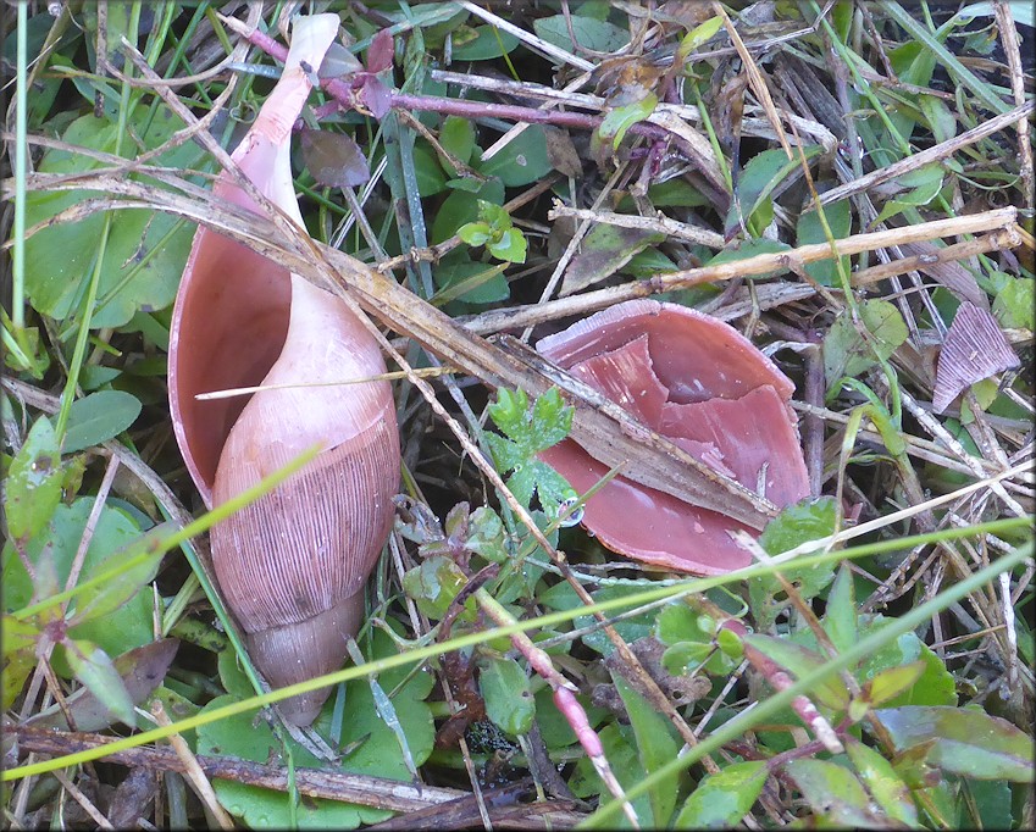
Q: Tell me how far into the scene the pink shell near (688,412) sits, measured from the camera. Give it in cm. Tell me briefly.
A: 12 cm or so.
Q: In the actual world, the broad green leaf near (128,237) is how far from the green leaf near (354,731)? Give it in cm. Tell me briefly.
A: Somewhere around 5 cm.
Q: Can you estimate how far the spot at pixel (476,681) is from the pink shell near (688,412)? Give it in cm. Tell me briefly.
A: About 3 cm, straight-line.
